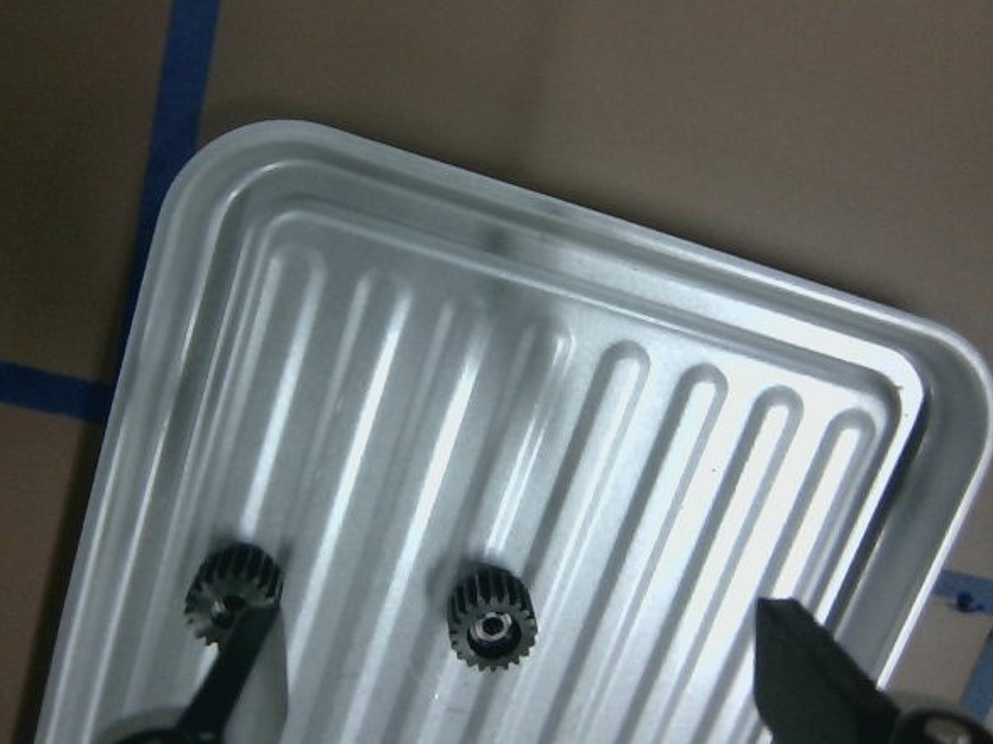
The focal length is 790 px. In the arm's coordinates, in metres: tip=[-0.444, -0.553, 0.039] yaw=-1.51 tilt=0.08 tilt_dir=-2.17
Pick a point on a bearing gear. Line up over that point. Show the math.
Bearing gear: pixel (493, 618)
Where the gripper would land: (494, 542)
Error right in the image ≈ -0.001 m
Error up in the image ≈ -0.016 m
Image right, in the arm's axes = (cos(yaw), sin(yaw)) = (cos(-1.51), sin(-1.51)) = (0.061, -0.998)
Image up, in the arm's axes = (-sin(yaw), cos(yaw)) = (0.998, 0.061)
Move = error right × image right + error up × image up = -0.001 × (0.061, -0.998) + (-0.016) × (0.998, 0.061) = (-0.016, 0.000) m
New position = tip + move = (-0.444, -0.553) + (-0.016, 0.000) = (-0.460, -0.553) m
Length of the move = √((-0.016)² + 0.000²) = 0.016 m
Lined up already (within 0.02 m)? 0.016 < 0.02, so yes
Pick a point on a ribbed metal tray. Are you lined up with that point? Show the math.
Ribbed metal tray: pixel (406, 367)
Where the gripper would land: (494, 542)
Error right in the image ≈ -0.020 m
Error up in the image ≈ 0.046 m
Image right, in the arm's axes = (cos(yaw), sin(yaw)) = (cos(-1.51), sin(-1.51)) = (0.061, -0.998)
Image up, in the arm's axes = (-sin(yaw), cos(yaw)) = (0.998, 0.061)
Move = error right × image right + error up × image up = -0.020 × (0.061, -0.998) + 0.046 × (0.998, 0.061) = (0.045, 0.023) m
New position = tip + move = (-0.444, -0.553) + (0.045, 0.023) = (-0.399, -0.530) m
Length of the move = √(0.045² + 0.023²) = 0.051 m
Lined up (within 0.02 m)? 0.051 ≥ 0.02, so no
